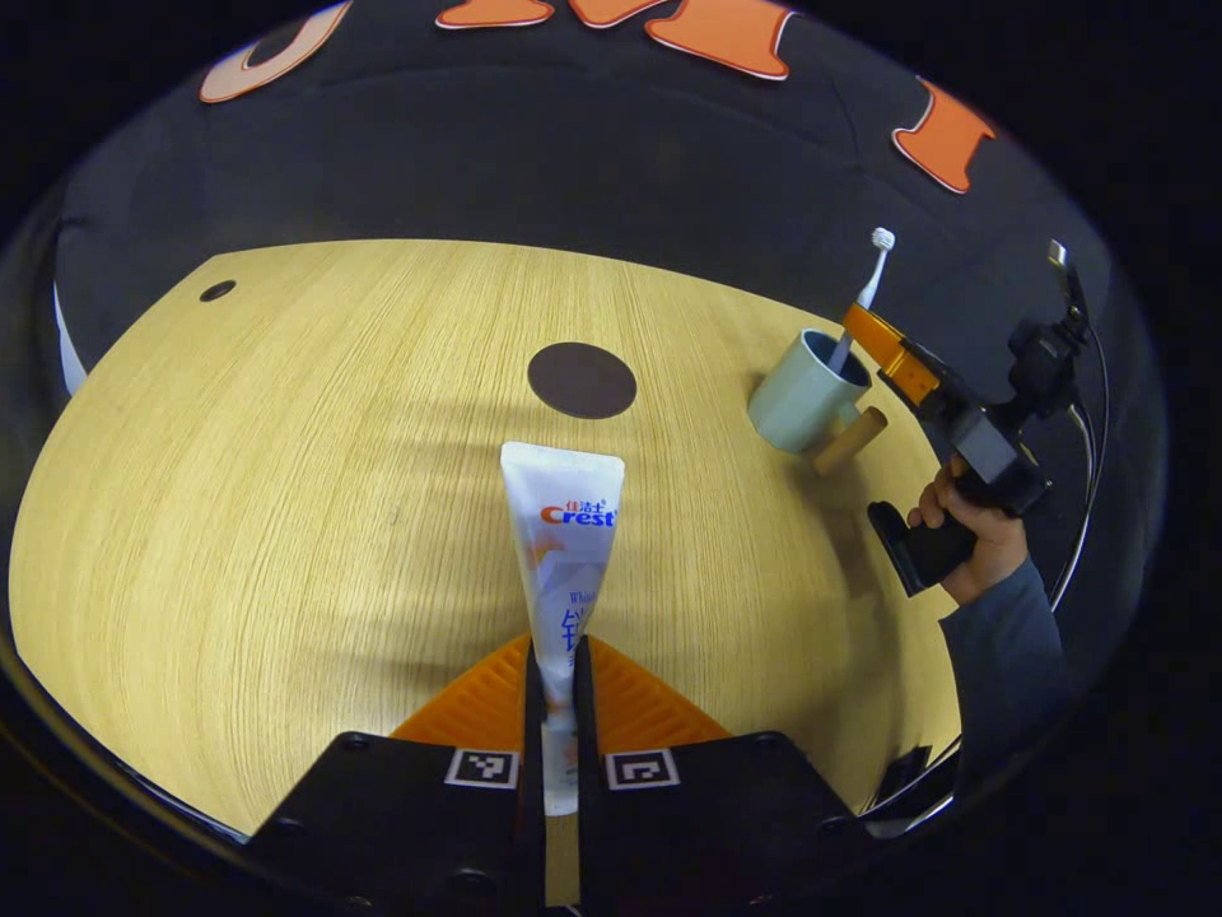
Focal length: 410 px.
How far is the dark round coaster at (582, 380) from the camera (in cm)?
41.7
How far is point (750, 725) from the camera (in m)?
0.217
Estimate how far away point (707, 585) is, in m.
0.283
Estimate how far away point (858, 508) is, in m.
0.357
